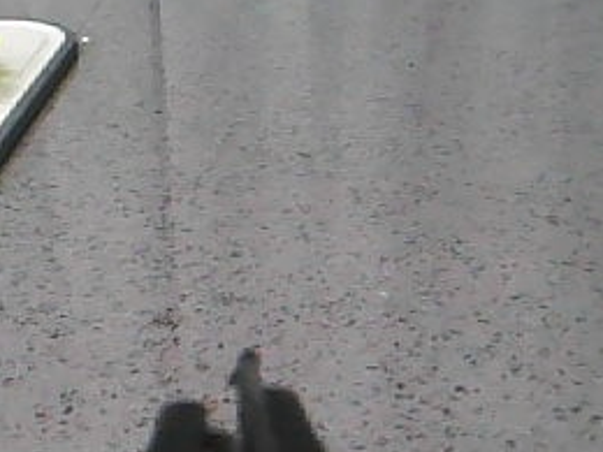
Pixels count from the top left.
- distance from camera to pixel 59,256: 36.5 cm.
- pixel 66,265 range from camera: 35.9 cm.
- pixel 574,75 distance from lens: 53.1 cm.
